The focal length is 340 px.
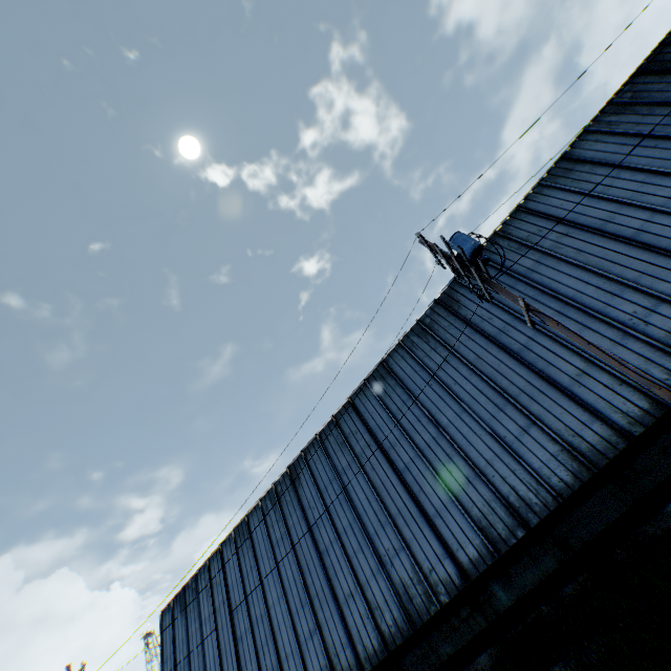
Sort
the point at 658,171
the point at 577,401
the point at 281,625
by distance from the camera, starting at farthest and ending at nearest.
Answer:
the point at 281,625 > the point at 658,171 > the point at 577,401

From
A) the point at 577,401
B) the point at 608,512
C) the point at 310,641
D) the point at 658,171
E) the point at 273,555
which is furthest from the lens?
the point at 273,555

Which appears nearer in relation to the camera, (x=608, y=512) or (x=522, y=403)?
(x=608, y=512)

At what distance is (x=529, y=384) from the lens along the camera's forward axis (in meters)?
13.0

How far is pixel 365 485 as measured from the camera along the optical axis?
16094 mm

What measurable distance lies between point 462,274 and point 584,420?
6876 millimetres

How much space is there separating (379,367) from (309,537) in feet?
30.8

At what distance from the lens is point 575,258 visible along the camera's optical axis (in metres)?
13.7

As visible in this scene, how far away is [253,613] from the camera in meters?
17.6

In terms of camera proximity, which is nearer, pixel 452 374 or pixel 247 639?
pixel 452 374

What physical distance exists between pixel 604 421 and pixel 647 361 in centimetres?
239

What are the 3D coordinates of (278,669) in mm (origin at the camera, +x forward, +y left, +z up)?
(15453, 2632, -15381)

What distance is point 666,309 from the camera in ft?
36.4

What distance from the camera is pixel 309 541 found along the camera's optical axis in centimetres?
1700

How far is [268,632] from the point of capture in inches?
651

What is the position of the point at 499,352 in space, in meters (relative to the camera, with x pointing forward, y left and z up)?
(14.25, -6.97, -0.73)

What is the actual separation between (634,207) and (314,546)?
20313 mm

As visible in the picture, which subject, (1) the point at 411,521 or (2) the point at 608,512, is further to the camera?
(1) the point at 411,521

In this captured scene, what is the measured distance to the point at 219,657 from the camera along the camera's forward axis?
1791 cm

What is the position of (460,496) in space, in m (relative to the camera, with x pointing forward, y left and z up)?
(13.09, -4.89, -6.28)

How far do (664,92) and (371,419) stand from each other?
1885cm

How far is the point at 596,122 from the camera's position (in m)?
15.4

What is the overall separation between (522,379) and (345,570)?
11.4 meters
